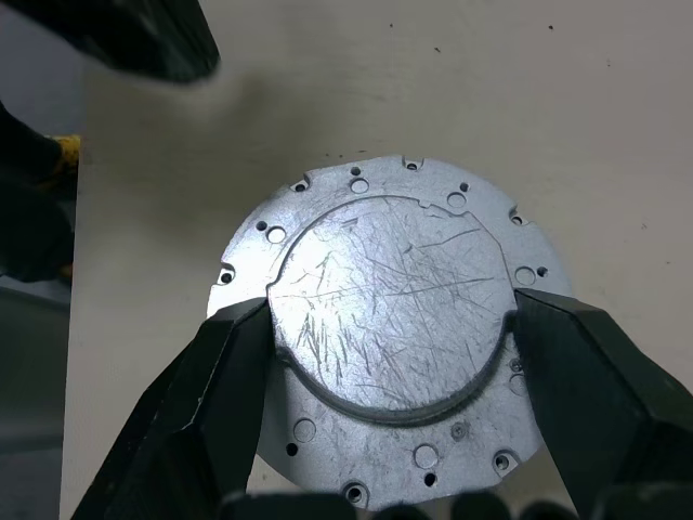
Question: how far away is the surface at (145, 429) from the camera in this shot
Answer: Depth: 61 millimetres.

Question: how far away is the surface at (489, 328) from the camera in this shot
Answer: Depth: 94 millimetres.

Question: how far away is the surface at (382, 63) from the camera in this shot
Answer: Depth: 169 millimetres.

